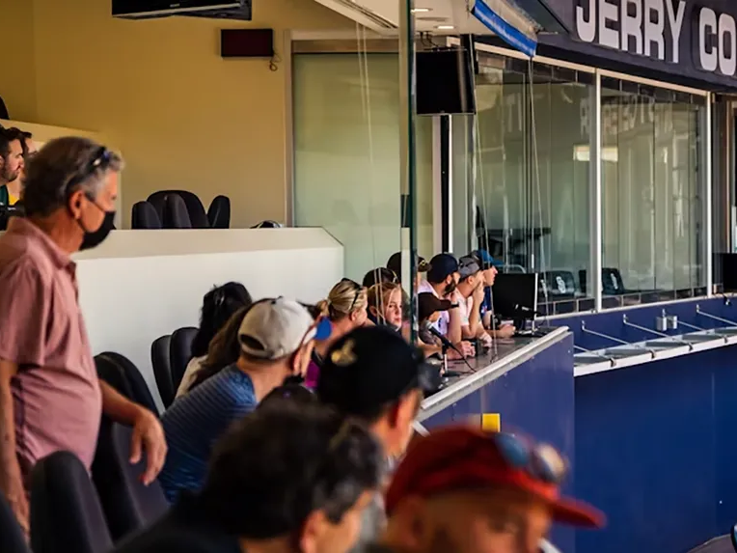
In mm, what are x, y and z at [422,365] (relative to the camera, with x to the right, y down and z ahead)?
(89, 148, 4161)

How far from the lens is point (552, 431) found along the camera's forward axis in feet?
37.5

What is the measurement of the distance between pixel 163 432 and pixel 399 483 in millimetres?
2171

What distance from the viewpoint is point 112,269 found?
7.71 metres

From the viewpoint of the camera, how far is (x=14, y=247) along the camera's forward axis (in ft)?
13.8

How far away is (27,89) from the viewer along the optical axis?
15.4 metres

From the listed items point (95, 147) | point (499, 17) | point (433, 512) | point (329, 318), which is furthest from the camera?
point (499, 17)

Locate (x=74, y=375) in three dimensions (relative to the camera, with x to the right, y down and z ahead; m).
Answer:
(-0.51, 0.17, 4.33)

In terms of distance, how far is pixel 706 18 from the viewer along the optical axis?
1779 cm

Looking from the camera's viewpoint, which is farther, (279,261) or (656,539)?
(656,539)

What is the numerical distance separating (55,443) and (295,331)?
0.83 meters

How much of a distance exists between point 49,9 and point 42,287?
1131cm

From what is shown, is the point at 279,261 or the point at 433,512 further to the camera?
the point at 279,261

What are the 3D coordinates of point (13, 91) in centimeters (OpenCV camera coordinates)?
(-220, -115, 1540)

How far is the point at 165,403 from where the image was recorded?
24.7 ft

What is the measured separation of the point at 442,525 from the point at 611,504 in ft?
48.2

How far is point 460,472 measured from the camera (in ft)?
7.93

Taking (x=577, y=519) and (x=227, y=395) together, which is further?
(x=227, y=395)

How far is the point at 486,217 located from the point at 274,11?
70.6 inches

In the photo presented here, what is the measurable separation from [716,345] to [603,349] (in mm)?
1834

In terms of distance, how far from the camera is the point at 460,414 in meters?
7.87

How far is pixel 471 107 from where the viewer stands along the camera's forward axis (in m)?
12.9

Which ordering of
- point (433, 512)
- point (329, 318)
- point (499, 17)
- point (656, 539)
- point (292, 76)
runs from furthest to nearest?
point (656, 539) > point (292, 76) > point (499, 17) > point (329, 318) > point (433, 512)
